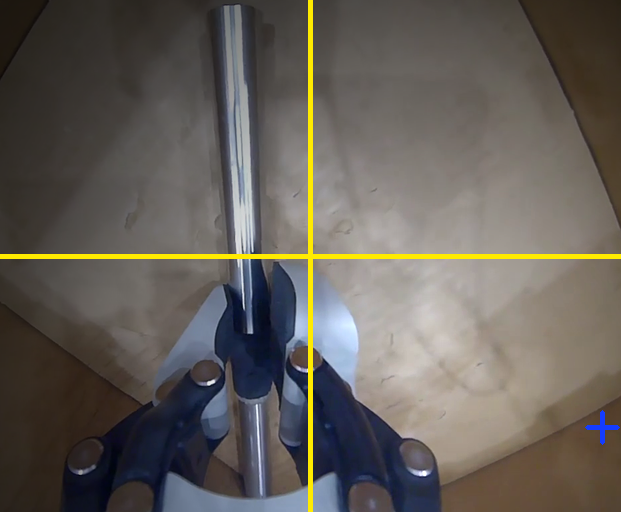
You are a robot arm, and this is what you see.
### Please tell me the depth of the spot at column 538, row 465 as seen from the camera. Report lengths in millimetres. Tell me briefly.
172 mm, roughly.

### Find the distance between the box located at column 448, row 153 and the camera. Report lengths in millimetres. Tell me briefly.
I'd estimate 120 mm.

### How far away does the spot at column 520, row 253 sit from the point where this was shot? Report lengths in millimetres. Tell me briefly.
Roughly 137 mm.

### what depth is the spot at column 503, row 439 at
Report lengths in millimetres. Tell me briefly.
It's roughly 179 mm from the lens.

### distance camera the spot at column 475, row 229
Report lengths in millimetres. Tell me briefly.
Looks like 132 mm.

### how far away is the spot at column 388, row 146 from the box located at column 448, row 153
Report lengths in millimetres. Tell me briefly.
I'd say 22 mm.

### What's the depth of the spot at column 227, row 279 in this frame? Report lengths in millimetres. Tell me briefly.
Around 132 mm.

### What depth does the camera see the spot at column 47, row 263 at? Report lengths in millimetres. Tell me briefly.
I'd estimate 122 mm.

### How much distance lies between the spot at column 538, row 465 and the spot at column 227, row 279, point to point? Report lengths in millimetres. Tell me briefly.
My estimate is 187 mm.

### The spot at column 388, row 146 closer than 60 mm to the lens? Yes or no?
no

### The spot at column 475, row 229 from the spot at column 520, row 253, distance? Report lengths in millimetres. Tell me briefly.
23 mm

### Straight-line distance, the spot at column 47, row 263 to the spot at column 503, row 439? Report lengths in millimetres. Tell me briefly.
Best guess: 241 mm.

